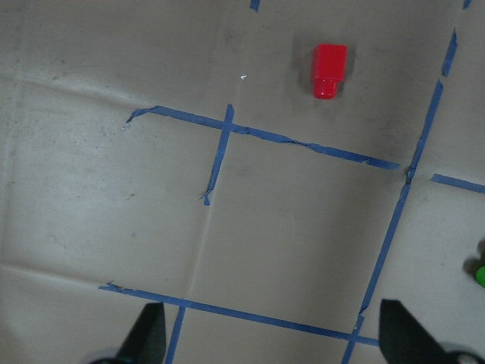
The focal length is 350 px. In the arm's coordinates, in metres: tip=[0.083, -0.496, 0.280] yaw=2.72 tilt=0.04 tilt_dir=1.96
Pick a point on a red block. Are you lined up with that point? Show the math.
Red block: pixel (329, 56)
Going straight down, the gripper lands at: (248, 197)
Gap right in the picture ≈ 0.090 m
Gap up in the picture ≈ 0.160 m
Picture right, in the arm's axes = (cos(yaw), sin(yaw)) = (cos(2.72), sin(2.72)) = (-0.912, 0.409)
Picture up, in the arm's axes = (-sin(yaw), cos(yaw)) = (-0.409, -0.912)
Move = gap right × picture right + gap up × picture up = 0.090 × (-0.912, 0.409) + 0.160 × (-0.409, -0.912) = (-0.148, -0.109) m
Goal = tip + move = (0.083, -0.496) + (-0.148, -0.109) = (-0.065, -0.605) m
Length of the move = √((-0.148)² + (-0.109)²) = 0.184 m
Lined up (within 0.02 m)? 0.184 ≥ 0.02, so no
